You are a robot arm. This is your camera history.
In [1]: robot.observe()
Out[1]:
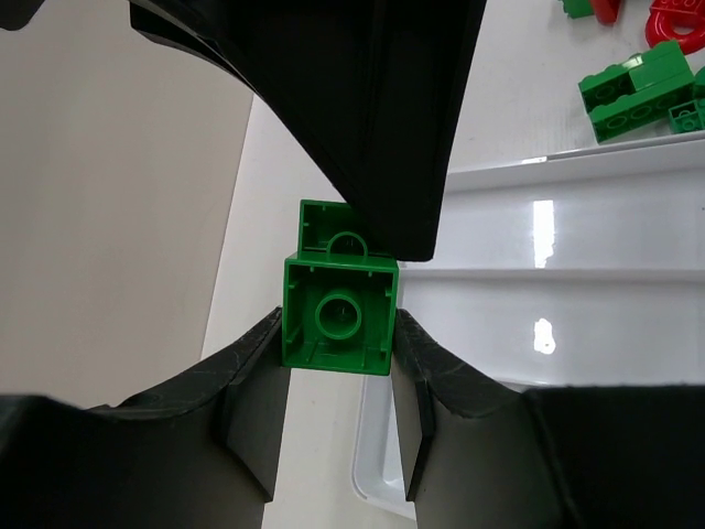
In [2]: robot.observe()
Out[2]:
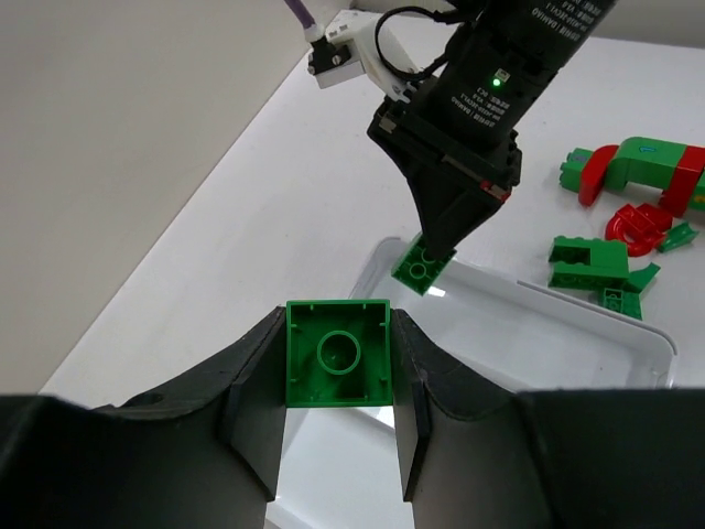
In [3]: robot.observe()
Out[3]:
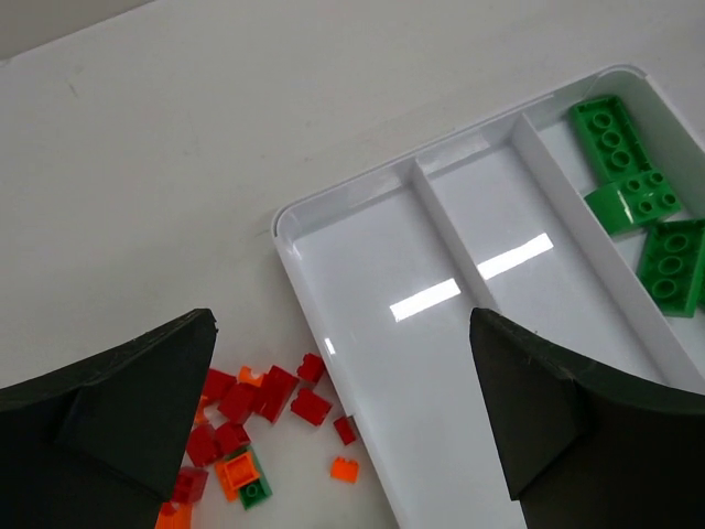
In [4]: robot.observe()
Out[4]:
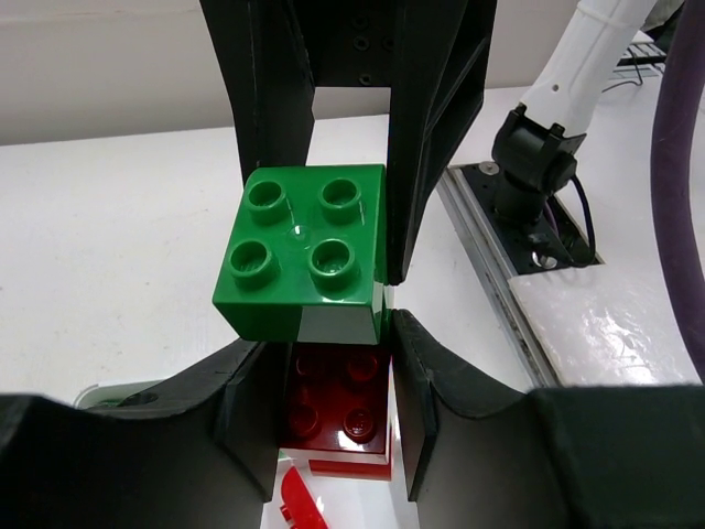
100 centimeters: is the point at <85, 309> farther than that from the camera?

nope

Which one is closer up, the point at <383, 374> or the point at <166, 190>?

point at <383, 374>

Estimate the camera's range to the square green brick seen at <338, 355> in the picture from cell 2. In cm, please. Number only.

13.8

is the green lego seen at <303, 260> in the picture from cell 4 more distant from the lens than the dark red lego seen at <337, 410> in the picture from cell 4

nope

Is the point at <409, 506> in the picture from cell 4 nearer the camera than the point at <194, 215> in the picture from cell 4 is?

yep

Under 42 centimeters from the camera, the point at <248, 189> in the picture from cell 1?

nope

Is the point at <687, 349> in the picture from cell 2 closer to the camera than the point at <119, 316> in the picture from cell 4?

yep

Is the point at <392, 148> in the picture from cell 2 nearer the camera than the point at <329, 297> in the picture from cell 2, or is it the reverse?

point at <392, 148> in the picture from cell 2

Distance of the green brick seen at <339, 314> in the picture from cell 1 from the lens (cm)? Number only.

12.8

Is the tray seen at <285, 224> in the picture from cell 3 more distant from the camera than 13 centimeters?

yep

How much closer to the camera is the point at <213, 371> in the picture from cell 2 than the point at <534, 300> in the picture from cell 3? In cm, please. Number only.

19.1

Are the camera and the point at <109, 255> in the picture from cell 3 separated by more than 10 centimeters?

yep

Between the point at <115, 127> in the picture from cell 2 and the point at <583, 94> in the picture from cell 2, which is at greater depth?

point at <583, 94> in the picture from cell 2

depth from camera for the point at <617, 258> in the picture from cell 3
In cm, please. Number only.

25.9

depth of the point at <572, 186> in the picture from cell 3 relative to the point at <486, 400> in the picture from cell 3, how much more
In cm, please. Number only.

14.0

